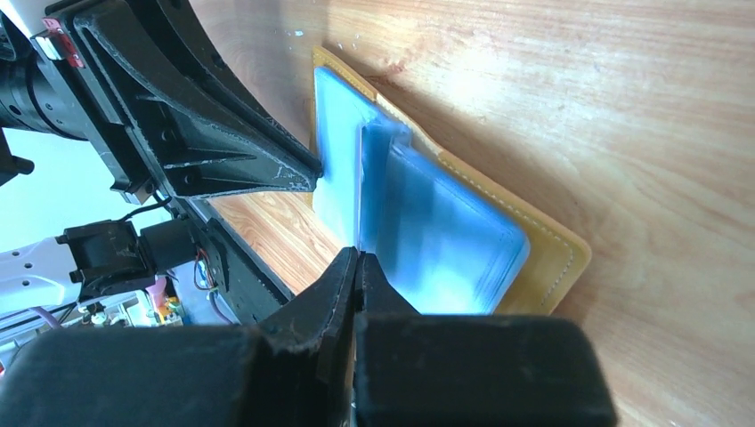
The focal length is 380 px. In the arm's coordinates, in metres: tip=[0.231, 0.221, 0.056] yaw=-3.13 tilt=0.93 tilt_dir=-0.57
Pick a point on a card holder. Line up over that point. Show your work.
Card holder: pixel (556, 261)
Spot straight below the gripper: (406, 236)
Offset right in the image ≈ 0.060 m
Offset up in the image ≈ 0.010 m (measured in the arm's xy plane; from this camera angle, the point appears below the landing spot)
Image right, in the arm's axes = (cos(yaw), sin(yaw)) = (cos(-3.13), sin(-3.13)) = (-1.000, -0.012)
Image up, in the arm's axes = (-sin(yaw), cos(yaw)) = (0.012, -1.000)
Move = offset right · image right + offset up · image up = 0.060 · (-1.000, -0.012) + 0.010 · (0.012, -1.000) = (-0.060, -0.011) m
Target = tip + move = (0.231, 0.221) + (-0.060, -0.011) = (0.171, 0.210) m
Length of the move = √((-0.060)² + (-0.011)²) = 0.061 m
Already lined up (within 0.02 m)? 0.061 ≥ 0.02, so no
